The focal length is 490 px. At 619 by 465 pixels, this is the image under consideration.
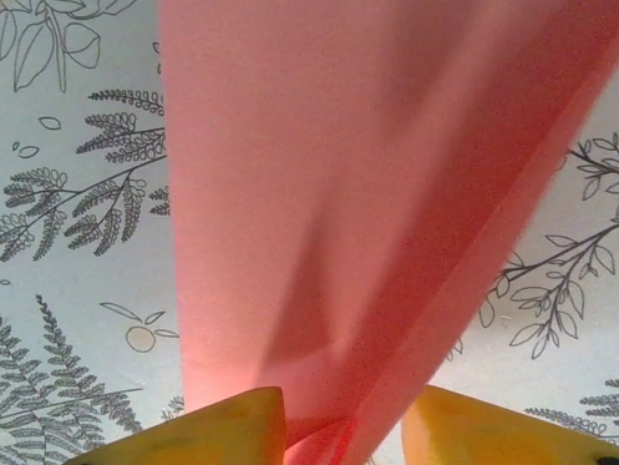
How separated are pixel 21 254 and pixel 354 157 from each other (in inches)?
3.68

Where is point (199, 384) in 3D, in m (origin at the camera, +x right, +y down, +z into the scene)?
(-0.029, 0.040, 0.131)

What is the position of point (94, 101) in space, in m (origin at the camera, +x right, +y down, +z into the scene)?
(-0.048, -0.030, 0.112)

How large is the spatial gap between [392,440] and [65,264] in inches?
3.76

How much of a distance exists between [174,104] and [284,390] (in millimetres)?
72

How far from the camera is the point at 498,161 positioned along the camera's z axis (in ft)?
0.301

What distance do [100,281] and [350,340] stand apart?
0.067 metres

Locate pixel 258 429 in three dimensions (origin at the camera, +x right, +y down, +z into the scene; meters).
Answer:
(-0.008, 0.029, 0.074)

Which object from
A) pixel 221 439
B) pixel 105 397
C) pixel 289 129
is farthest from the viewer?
pixel 105 397

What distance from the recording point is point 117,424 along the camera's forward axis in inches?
5.70

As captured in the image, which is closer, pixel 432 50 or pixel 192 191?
pixel 432 50

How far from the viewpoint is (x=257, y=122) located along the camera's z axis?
0.102 meters

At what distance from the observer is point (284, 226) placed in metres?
0.108

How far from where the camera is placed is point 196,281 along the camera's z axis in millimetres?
120

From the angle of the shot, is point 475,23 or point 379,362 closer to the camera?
point 475,23

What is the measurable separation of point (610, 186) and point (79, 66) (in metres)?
0.115

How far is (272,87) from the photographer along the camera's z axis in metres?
0.099

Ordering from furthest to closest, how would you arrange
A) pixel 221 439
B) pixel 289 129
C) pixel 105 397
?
pixel 105 397
pixel 289 129
pixel 221 439

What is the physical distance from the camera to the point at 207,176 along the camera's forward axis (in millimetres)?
110

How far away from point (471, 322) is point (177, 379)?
79mm

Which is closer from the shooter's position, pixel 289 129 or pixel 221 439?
pixel 221 439

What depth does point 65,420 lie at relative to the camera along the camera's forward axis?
5.88 inches

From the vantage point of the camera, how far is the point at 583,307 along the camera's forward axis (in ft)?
0.328
